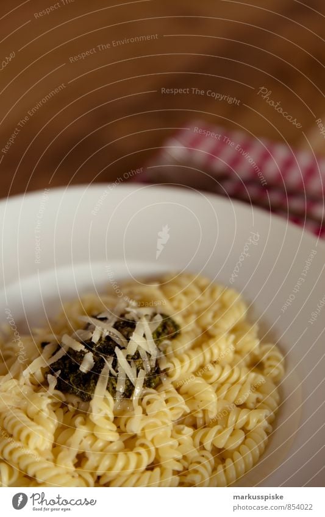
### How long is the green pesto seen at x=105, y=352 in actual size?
60 millimetres

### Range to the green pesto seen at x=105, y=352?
351 millimetres

